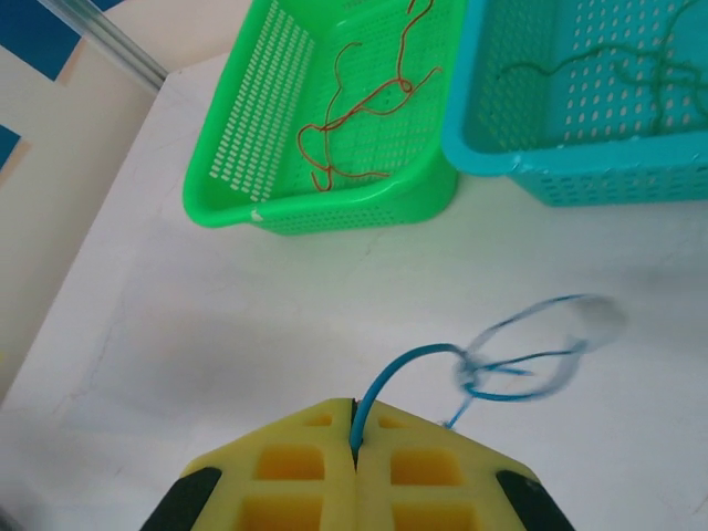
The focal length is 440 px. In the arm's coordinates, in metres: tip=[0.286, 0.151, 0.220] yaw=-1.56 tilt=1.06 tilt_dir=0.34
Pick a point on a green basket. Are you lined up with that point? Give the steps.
Green basket: at (266, 122)
Going straight down, the gripper lands at: (535, 472)
Offset right in the picture: about -0.205 m
Offset up in the picture: about 0.346 m
Picture right, in the arm's axes = (cos(yaw), sin(yaw)) = (cos(-1.56), sin(-1.56)) = (0.011, -1.000)
Picture up, in the arm's axes = (-sin(yaw), cos(yaw)) = (1.000, 0.011)
Move = offset right * picture right + offset up * picture up = -0.205 * (0.011, -1.000) + 0.346 * (1.000, 0.011) = (0.344, 0.209) m
Target = tip + move = (0.286, 0.151) + (0.344, 0.209) = (0.630, 0.360) m
Distance to move = sqrt(0.344^2 + 0.209^2) = 0.403 m
Lined up (within 0.02 m)? 0.403 >= 0.02, so no
